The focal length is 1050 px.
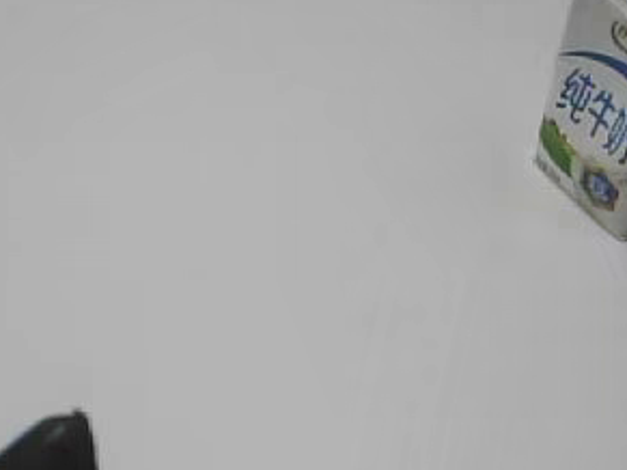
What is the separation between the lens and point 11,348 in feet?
1.43

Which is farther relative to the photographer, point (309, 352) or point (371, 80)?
point (371, 80)

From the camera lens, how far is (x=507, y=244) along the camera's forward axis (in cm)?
47.5

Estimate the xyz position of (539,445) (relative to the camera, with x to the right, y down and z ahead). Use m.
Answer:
(0.087, 0.080, 0.403)

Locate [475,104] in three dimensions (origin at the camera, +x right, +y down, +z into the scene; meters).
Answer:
(0.084, -0.068, 0.543)

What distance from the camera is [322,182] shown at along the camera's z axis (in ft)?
1.65

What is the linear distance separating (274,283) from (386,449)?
0.308ft

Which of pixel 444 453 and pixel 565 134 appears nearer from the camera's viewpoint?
pixel 444 453

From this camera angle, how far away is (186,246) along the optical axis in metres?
0.47

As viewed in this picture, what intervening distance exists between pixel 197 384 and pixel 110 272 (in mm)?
72

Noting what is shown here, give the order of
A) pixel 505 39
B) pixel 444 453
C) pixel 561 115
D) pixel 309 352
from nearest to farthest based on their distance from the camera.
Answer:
pixel 444 453
pixel 309 352
pixel 561 115
pixel 505 39

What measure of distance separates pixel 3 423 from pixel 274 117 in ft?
0.68

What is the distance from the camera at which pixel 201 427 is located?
408 millimetres

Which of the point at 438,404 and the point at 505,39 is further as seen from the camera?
the point at 505,39

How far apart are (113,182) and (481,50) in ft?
0.70

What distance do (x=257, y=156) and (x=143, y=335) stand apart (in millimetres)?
117

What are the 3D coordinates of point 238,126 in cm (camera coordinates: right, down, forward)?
(-3.8, -5.5, 52.9)

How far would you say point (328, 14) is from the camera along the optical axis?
59.6cm

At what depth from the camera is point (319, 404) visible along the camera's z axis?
1.365 ft

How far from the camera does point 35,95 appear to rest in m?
0.54

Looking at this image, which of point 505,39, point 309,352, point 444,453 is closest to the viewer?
point 444,453

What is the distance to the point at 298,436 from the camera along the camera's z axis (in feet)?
1.33

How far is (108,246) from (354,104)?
150 millimetres
